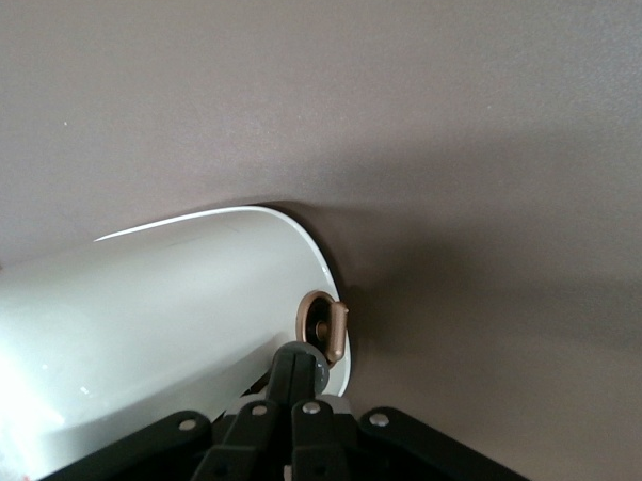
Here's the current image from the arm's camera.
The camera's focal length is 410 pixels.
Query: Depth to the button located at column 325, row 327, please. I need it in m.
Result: 0.205 m or so.
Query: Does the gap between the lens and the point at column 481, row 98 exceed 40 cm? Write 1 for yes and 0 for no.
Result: 0
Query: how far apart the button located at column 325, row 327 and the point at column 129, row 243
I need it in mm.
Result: About 99 mm apart.
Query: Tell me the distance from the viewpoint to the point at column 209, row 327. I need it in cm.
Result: Roughly 15.1 cm from the viewpoint.
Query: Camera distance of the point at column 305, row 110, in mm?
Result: About 224 mm from the camera.
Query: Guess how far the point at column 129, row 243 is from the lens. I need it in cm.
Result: The point at column 129, row 243 sits about 18.3 cm away.
